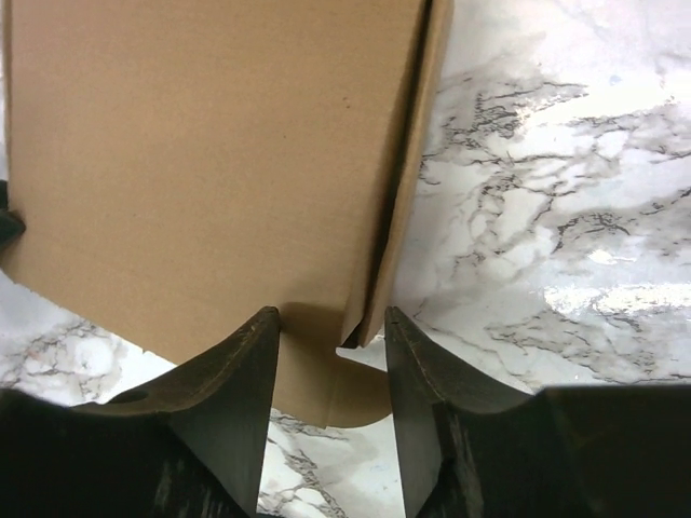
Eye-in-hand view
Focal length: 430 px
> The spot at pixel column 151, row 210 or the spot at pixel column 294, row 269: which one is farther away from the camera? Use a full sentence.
Between the spot at pixel column 294, row 269 and the spot at pixel column 151, row 210, the one that lies farther from the camera is the spot at pixel column 151, row 210.
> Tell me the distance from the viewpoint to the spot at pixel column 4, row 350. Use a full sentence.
The distance from the camera to the spot at pixel column 4, row 350 is 29.8 cm.
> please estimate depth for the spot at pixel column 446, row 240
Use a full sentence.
The camera is separated from the spot at pixel column 446, row 240 by 18.0 cm.
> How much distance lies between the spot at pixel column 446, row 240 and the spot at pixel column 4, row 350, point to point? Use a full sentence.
Going straight from the spot at pixel column 446, row 240 to the spot at pixel column 4, row 350 covers 31.8 cm.
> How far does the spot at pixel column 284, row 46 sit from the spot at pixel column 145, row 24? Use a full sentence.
The spot at pixel column 145, row 24 and the spot at pixel column 284, row 46 are 6.6 cm apart.
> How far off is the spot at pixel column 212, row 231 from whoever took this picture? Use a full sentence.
The range from the camera to the spot at pixel column 212, row 231 is 16.4 cm.
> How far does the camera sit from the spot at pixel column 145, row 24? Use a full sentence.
Measured from the camera, the spot at pixel column 145, row 24 is 16.7 cm away.
